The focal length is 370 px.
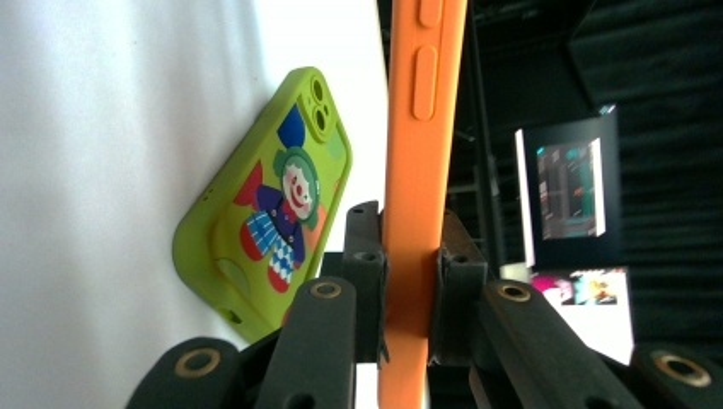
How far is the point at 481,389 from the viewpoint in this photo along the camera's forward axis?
0.069 meters

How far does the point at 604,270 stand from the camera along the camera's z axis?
1445 millimetres

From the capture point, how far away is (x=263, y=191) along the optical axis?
0.531 ft

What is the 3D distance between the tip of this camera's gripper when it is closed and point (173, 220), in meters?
0.076

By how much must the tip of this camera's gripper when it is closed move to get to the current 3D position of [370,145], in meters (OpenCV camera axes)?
(0.000, -0.061, 0.230)

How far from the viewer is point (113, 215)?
10.9 cm

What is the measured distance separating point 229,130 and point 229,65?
30mm

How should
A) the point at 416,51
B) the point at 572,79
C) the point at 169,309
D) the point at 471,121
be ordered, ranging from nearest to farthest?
the point at 416,51
the point at 169,309
the point at 471,121
the point at 572,79

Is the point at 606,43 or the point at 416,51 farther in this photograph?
the point at 606,43

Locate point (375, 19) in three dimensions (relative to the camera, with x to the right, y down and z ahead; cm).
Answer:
(1.6, -20.3, 40.5)

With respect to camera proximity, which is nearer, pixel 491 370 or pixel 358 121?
pixel 491 370

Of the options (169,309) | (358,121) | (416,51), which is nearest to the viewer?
(416,51)

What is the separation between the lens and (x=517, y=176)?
1.497m

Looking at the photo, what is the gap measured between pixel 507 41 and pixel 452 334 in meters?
1.710

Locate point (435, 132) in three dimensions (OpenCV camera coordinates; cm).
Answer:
(1.5, -1.4, 7.3)

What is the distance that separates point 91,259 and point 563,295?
66.82 inches

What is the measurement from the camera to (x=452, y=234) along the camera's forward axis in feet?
0.287

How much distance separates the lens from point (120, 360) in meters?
0.107

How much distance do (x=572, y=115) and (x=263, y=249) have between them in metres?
1.529

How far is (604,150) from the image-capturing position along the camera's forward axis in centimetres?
138.1

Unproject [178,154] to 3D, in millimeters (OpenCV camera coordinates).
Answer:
(-66, -18, 134)

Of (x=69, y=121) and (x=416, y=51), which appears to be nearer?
(x=416, y=51)

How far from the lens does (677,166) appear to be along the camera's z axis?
159.0cm

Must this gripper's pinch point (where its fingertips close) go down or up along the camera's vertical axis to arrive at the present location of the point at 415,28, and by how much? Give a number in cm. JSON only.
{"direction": "up", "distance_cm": 3.8}

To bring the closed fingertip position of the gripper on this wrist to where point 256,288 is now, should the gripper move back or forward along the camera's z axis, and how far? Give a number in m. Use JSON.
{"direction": "forward", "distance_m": 0.039}

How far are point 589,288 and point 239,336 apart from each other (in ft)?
5.417
